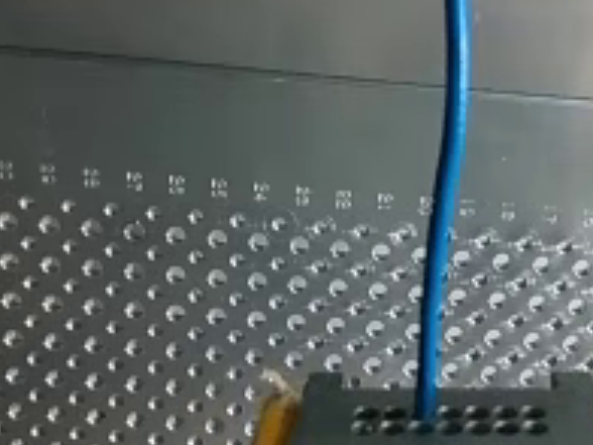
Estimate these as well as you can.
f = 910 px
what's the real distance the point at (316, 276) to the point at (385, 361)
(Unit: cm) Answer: Straight line: 5.6cm.
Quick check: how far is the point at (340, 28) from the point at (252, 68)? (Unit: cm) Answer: Roughly 4.4cm in a straight line.
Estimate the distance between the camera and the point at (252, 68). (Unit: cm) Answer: Depth: 43.5cm.
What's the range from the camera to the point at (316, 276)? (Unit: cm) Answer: Around 45.4cm.
